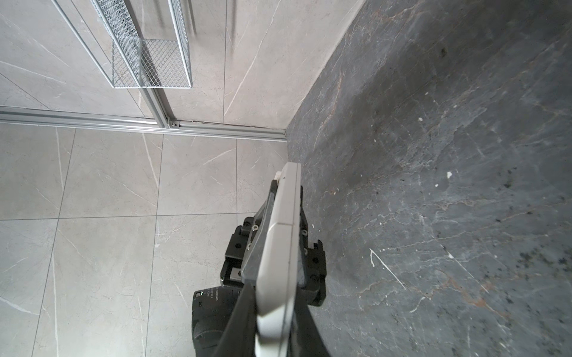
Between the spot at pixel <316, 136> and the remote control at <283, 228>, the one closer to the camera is the remote control at <283, 228>.
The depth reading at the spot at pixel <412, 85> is 24.8 centimeters.
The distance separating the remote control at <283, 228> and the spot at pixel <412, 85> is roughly 26.1 centimeters.
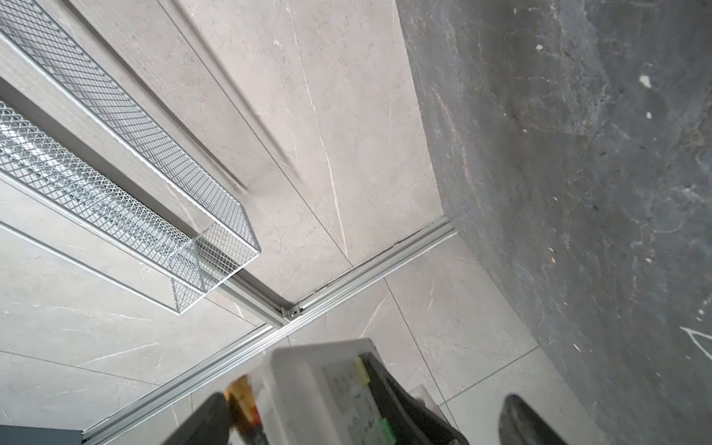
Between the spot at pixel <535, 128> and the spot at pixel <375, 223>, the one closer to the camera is the spot at pixel <535, 128>.
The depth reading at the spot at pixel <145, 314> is 61.9 centimeters.
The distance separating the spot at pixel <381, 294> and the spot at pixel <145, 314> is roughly 44.7 centimeters.
